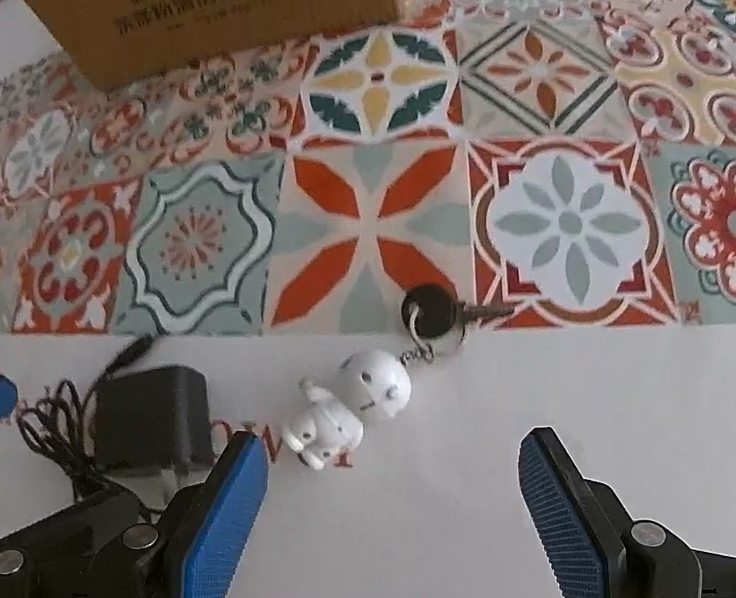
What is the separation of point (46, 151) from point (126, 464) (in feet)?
0.880

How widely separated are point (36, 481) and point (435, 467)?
0.696 ft

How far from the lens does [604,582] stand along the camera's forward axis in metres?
0.064

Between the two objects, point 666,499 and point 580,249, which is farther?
point 580,249

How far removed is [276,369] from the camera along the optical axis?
8.04 inches

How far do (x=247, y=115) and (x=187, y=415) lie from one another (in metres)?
0.174

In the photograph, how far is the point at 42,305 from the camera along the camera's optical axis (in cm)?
24.8

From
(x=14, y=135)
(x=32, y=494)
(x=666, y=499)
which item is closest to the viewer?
(x=666, y=499)

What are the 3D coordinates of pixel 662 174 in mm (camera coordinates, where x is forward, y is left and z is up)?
(201, -142, 62)

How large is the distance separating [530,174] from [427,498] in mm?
150

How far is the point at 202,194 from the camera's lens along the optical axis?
0.248 metres

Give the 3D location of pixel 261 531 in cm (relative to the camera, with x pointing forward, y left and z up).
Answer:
(18.0, 4.4, -9.4)

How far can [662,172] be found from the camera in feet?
0.660

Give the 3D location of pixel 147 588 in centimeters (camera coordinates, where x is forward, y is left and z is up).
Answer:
(6.5, 3.7, -4.8)

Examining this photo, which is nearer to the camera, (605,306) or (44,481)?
(605,306)

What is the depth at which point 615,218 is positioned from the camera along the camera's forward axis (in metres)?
0.198

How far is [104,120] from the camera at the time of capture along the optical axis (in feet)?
0.981

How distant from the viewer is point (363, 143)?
0.239 metres

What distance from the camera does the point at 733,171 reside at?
19.4cm

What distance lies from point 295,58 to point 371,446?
23.1cm

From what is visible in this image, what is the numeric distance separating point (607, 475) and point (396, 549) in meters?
0.086

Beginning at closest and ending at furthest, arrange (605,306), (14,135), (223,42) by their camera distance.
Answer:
1. (605,306)
2. (223,42)
3. (14,135)
